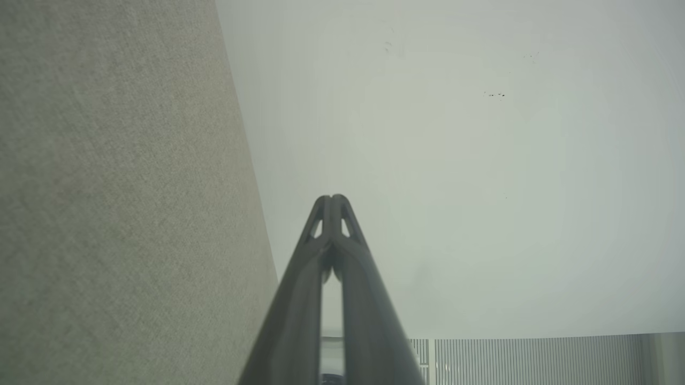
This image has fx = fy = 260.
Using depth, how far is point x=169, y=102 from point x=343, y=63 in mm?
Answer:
401
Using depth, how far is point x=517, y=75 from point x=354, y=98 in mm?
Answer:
349
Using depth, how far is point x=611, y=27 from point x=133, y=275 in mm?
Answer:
825
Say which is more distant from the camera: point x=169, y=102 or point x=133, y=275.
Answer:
point x=169, y=102
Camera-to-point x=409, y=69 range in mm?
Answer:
534
